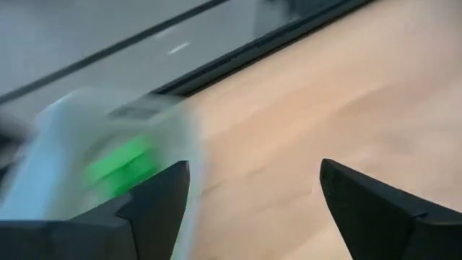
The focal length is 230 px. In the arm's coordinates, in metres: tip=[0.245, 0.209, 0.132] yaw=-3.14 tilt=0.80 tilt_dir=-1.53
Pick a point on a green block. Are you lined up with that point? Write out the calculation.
Green block: pixel (123, 166)
Where the gripper would land if lowered vertically: (249, 210)
Gap right in the picture ≈ -0.120 m
Gap up in the picture ≈ 0.038 m
Picture right, in the arm's axes = (cos(yaw), sin(yaw)) = (cos(-3.14), sin(-3.14)) = (-1.000, -0.002)
Picture up, in the arm's axes = (-sin(yaw), cos(yaw)) = (0.002, -1.000)
Move = gap right × picture right + gap up × picture up = -0.120 × (-1.000, -0.002) + 0.038 × (0.002, -1.000) = (0.120, -0.038) m
Goal = tip + move = (0.245, 0.209) + (0.120, -0.038) = (0.365, 0.171) m
Distance to move = √(0.120² + (-0.038)²) = 0.126 m
Lined up (within 0.02 m)? 0.126 ≥ 0.02, so no
